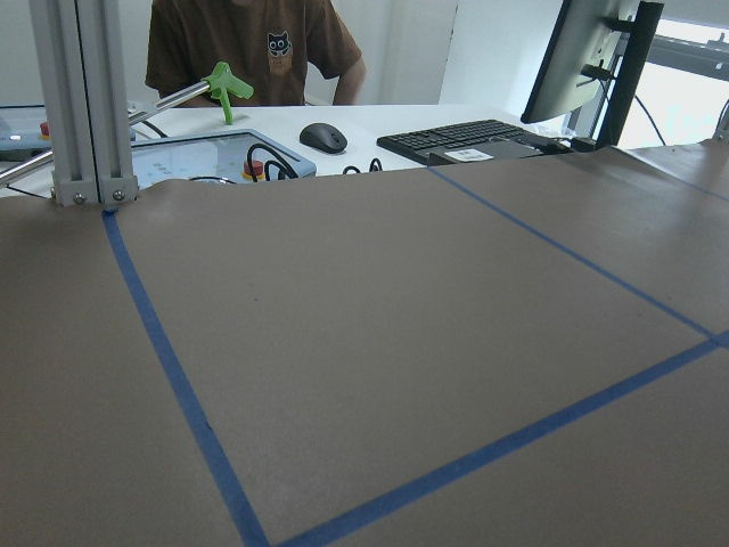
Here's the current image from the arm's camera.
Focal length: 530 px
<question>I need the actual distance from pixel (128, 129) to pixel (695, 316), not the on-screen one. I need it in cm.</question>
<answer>52.2 cm or so.</answer>
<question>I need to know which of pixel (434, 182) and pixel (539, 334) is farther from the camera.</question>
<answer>Pixel (434, 182) is more distant.</answer>
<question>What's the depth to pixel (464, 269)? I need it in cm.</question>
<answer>Close to 47.6 cm.</answer>
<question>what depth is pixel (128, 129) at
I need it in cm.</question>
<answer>Looks like 46.3 cm.</answer>
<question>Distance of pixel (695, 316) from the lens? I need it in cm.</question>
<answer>Its depth is about 46.1 cm.</answer>
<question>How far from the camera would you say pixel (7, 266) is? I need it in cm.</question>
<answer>It's about 38.4 cm away.</answer>
